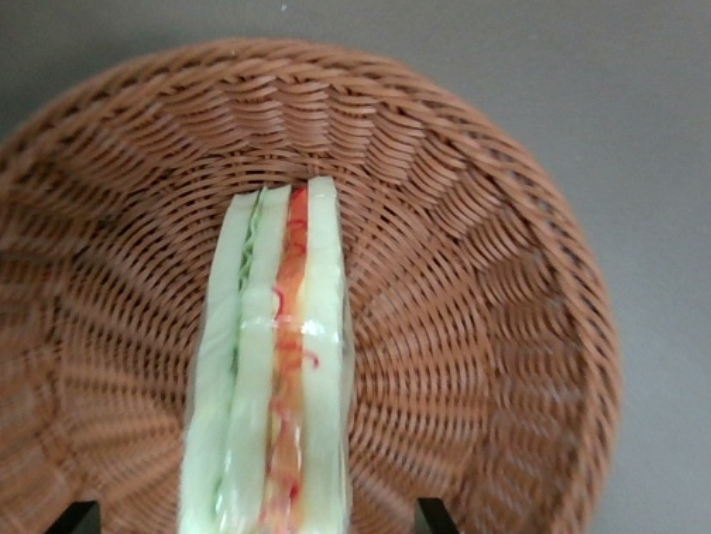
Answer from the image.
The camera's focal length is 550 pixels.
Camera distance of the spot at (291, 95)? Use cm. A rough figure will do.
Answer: Roughly 22 cm from the viewpoint.
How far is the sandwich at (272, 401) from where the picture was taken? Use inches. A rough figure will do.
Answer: 7 in or so.
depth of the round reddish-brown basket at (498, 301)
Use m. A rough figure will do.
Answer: Around 0.26 m.
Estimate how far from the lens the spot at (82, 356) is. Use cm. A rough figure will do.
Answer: Close to 26 cm.
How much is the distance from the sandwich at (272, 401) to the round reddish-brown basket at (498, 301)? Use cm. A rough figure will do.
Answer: I'd say 13 cm.
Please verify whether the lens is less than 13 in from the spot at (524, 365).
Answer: Yep.
